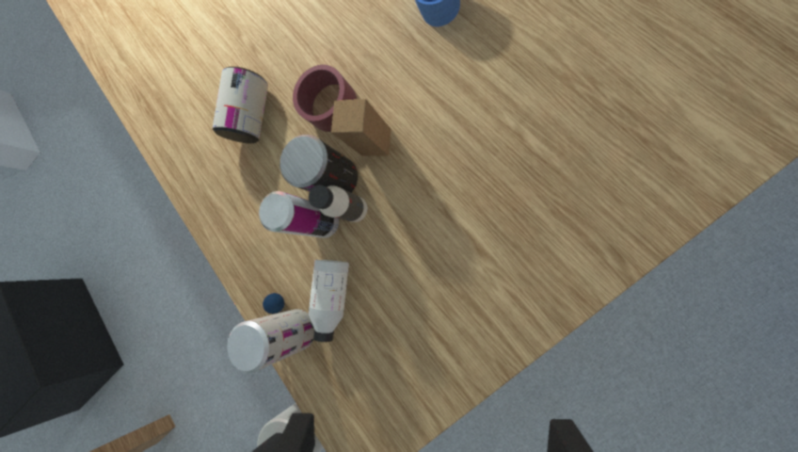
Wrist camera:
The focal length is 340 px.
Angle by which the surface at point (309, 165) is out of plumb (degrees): 90
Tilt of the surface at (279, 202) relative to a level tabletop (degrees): 0
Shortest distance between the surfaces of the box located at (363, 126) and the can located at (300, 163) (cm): 2
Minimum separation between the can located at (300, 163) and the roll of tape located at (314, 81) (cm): 5
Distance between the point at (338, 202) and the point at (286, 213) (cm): 7
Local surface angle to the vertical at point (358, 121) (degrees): 89
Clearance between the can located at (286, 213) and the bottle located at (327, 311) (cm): 4
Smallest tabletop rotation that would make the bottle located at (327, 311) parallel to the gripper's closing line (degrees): 85
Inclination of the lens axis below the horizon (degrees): 72
